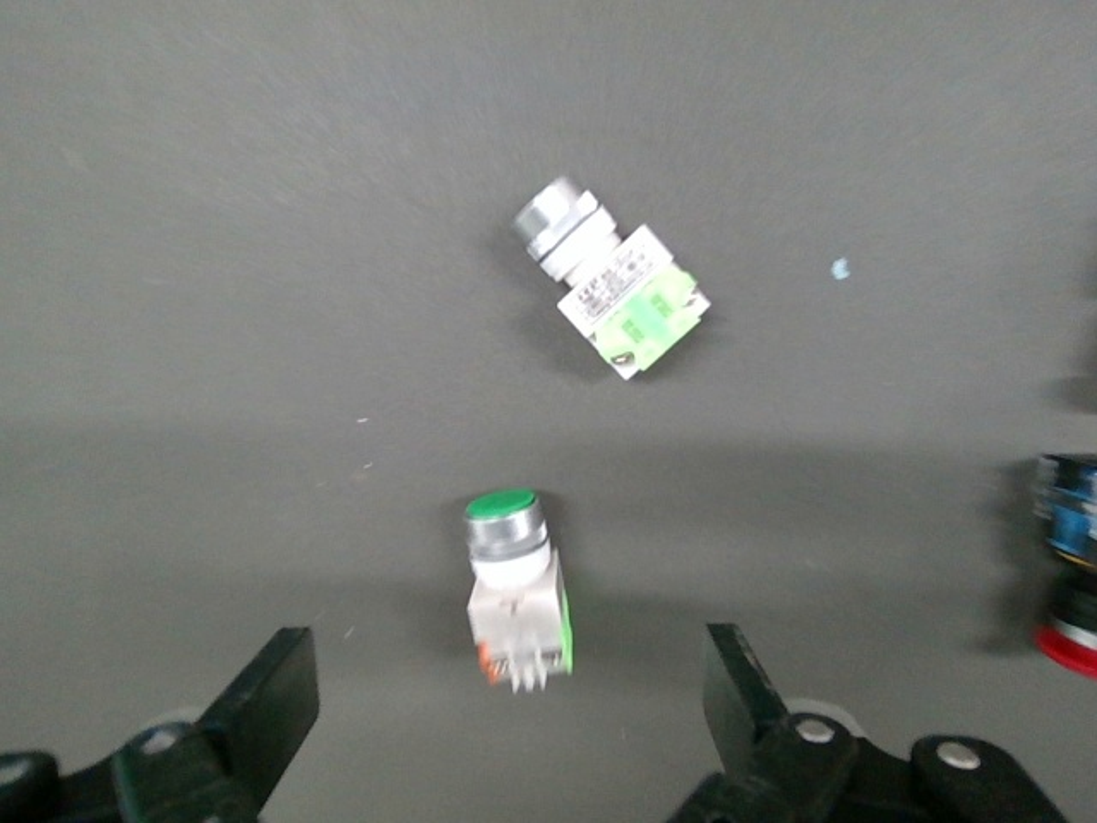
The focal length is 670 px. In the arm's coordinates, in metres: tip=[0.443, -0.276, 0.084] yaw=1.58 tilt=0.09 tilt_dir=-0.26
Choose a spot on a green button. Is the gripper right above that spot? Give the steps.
Green button: pixel (508, 501)
Where the gripper would land: (527, 571)
Offset right in the image ≈ -0.007 m
Offset up in the image ≈ 0.021 m
Image right, in the arm's axes = (cos(yaw), sin(yaw)) = (cos(1.58), sin(1.58)) = (-0.009, 1.000)
Image up, in the arm's axes = (-sin(yaw), cos(yaw)) = (-1.000, -0.009)
Move = offset right · image right + offset up · image up = -0.007 · (-0.009, 1.000) + 0.021 · (-1.000, -0.009) = (-0.021, -0.007) m
New position = tip + move = (0.443, -0.276) + (-0.021, -0.007) = (0.422, -0.283) m
Distance to move = √((-0.021)² + (-0.007)²) = 0.022 m
Lined up (within 0.02 m)? 0.022 ≥ 0.02, so no
